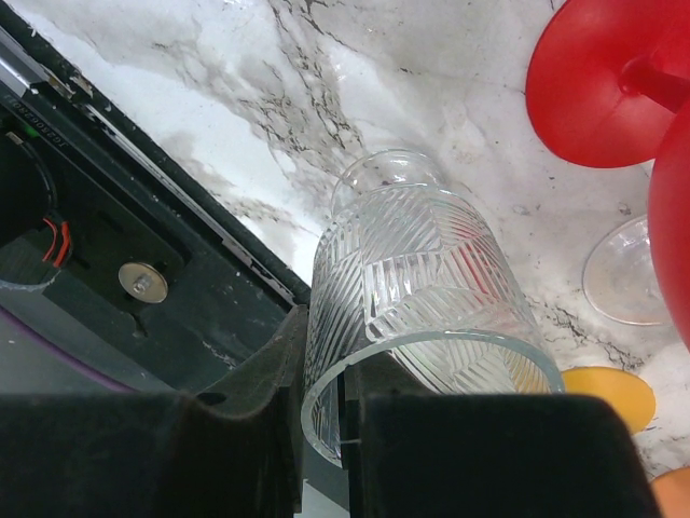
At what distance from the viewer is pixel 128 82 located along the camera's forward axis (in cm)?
18.9

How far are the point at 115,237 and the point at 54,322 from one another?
10.8 centimetres

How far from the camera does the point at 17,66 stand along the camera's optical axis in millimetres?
197

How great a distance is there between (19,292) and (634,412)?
0.34m

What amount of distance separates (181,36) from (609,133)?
0.589 ft

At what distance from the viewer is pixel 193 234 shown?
0.23m

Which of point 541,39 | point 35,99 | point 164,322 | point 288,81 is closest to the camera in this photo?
point 541,39

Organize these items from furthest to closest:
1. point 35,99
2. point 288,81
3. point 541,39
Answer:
1. point 35,99
2. point 288,81
3. point 541,39

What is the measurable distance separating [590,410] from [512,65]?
163mm

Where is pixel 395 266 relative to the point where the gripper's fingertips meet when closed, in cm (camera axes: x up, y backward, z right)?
(1.8, 3.7, 1.8)

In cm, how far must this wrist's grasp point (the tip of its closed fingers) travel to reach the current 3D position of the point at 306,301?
10.2

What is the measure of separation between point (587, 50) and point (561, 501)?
0.568ft

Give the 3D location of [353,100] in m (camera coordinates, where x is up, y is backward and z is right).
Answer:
(0.068, -0.179, 0.002)

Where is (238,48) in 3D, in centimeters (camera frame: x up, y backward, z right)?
(8.8, -17.3, -4.5)

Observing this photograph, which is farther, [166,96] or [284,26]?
[166,96]

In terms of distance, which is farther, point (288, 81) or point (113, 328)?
point (113, 328)

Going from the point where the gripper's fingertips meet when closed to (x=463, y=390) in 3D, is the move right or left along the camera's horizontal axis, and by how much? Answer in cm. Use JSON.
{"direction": "right", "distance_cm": 4.4}

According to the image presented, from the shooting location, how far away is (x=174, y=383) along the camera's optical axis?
1.002 ft

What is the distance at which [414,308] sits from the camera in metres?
0.10

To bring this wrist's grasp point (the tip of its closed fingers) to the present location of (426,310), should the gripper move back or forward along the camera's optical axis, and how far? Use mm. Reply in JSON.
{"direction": "back", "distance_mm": 50}

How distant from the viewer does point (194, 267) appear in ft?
0.81

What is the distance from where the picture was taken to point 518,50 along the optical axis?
15.9cm

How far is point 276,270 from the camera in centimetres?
24.2

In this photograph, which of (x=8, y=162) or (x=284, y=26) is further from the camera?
(x=8, y=162)

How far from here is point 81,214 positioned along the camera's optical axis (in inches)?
8.90

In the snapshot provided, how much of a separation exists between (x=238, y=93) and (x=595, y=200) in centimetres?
16.5

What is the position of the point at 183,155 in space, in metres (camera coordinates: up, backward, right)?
(0.052, -0.205, -0.080)
